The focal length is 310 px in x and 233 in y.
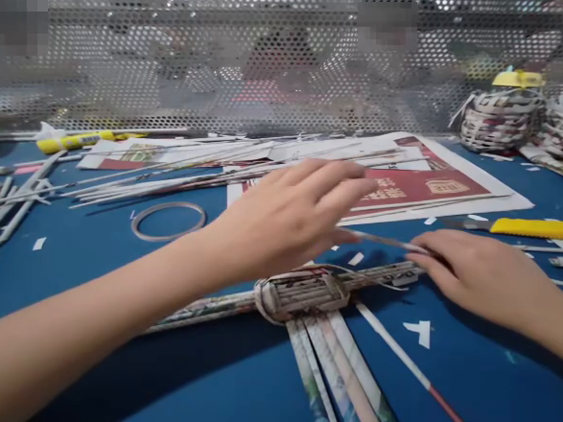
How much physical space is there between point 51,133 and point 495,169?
0.834m

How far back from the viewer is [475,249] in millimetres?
214

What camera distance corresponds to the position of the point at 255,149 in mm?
560

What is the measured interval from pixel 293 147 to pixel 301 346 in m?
0.436

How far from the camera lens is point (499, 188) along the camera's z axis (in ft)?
1.439

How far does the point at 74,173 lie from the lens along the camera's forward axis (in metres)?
0.524

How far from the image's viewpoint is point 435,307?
27.9 cm

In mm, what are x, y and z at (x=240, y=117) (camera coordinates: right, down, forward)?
(-96, -294, 716)

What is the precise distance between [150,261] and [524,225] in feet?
1.345

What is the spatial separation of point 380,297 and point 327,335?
68mm

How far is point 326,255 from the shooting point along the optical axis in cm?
33.9

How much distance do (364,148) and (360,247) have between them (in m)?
0.309

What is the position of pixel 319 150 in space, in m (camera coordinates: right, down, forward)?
(0.071, -0.152, 0.570)

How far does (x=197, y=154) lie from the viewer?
0.555 meters

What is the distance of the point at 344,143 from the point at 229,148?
224mm

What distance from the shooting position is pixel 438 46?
1.321m

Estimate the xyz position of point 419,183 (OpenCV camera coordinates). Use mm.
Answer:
(213, -57, 462)

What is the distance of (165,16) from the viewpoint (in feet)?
13.662
